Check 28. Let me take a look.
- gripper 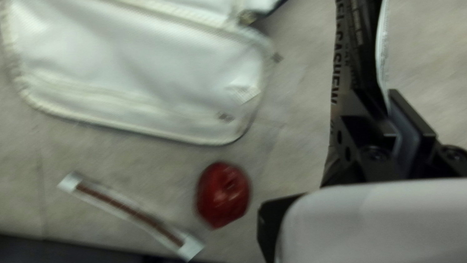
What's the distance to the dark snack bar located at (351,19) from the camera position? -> approx. 139 millimeters
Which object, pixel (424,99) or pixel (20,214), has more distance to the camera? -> pixel (20,214)
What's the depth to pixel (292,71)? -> approx. 386 millimeters
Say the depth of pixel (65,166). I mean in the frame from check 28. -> approx. 478 millimeters
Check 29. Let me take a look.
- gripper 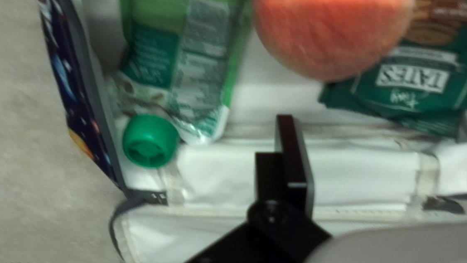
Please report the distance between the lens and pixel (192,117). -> approx. 262 millimeters
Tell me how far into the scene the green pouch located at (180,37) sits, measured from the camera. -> approx. 233 millimeters
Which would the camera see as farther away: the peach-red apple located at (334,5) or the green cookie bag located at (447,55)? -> the green cookie bag
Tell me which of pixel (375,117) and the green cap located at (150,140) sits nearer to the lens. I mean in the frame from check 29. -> the green cap located at (150,140)
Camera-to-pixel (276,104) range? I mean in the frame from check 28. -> approx. 412 millimeters
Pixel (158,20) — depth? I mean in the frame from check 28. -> approx. 299 millimeters
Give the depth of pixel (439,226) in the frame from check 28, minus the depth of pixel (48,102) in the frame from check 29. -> -237 millimeters
